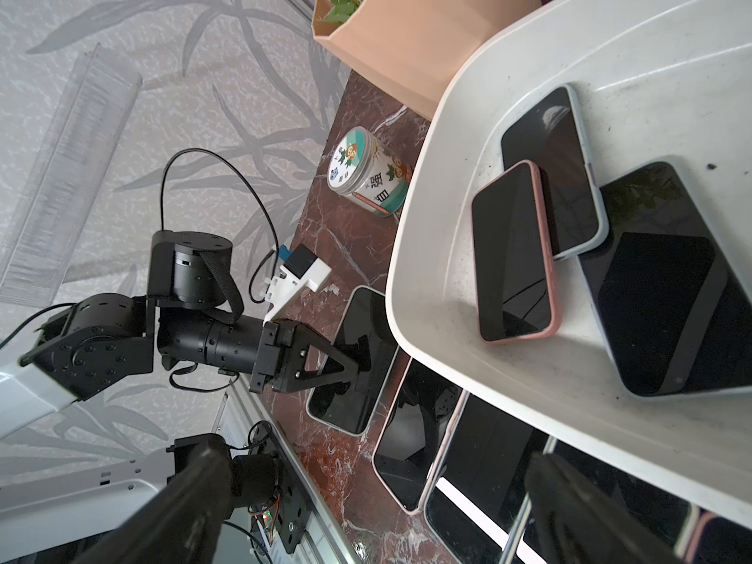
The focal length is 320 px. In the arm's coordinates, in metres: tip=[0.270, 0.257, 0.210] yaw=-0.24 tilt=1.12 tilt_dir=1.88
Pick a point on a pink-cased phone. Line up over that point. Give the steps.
Pink-cased phone: at (513, 254)
Where the gripper would land: (588, 449)
Gap right in the image: about -0.021 m
Gap up in the image: about 0.142 m
Image right, in the arm's axes = (cos(yaw), sin(yaw)) = (cos(-0.24), sin(-0.24)) = (0.971, -0.238)
Image up, in the arm's axes = (-sin(yaw), cos(yaw)) = (0.238, 0.971)
Move = gap right * image right + gap up * image up = -0.021 * (0.971, -0.238) + 0.142 * (0.238, 0.971) = (0.013, 0.143) m
New position = tip + move = (0.270, 0.257) + (0.013, 0.143) = (0.283, 0.400) m
Length of the move = sqrt(0.013^2 + 0.143^2) = 0.144 m
Lined up before the move (within 0.02 m)? 0.144 >= 0.02, so no
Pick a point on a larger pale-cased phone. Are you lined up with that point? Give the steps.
Larger pale-cased phone: at (677, 284)
Where the gripper would land: (588, 449)
Gap right in the image: about 0.071 m
Gap up in the image: about 0.090 m
Image right, in the arm's axes = (cos(yaw), sin(yaw)) = (cos(-0.24), sin(-0.24)) = (0.971, -0.238)
Image up, in the arm's axes = (-sin(yaw), cos(yaw)) = (0.238, 0.971)
Move = gap right * image right + gap up * image up = 0.071 * (0.971, -0.238) + 0.090 * (0.238, 0.971) = (0.090, 0.070) m
New position = tip + move = (0.270, 0.257) + (0.090, 0.070) = (0.360, 0.327) m
Length of the move = sqrt(0.090^2 + 0.070^2) = 0.114 m
Lined up (within 0.02 m)? 0.114 >= 0.02, so no
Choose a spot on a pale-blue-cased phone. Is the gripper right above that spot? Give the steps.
Pale-blue-cased phone: at (552, 171)
Where the gripper would land: (588, 449)
Gap right in the image: about 0.022 m, after correcting for the viewing angle (in raw pixels, the point is left of the landing spot)
Gap up in the image: about 0.199 m
Image right, in the arm's axes = (cos(yaw), sin(yaw)) = (cos(-0.24), sin(-0.24)) = (0.971, -0.238)
Image up, in the arm's axes = (-sin(yaw), cos(yaw)) = (0.238, 0.971)
Move = gap right * image right + gap up * image up = 0.022 * (0.971, -0.238) + 0.199 * (0.238, 0.971) = (0.069, 0.188) m
New position = tip + move = (0.270, 0.257) + (0.069, 0.188) = (0.339, 0.445) m
Length of the move = sqrt(0.069^2 + 0.188^2) = 0.200 m
Lined up (within 0.02 m)? 0.200 >= 0.02, so no
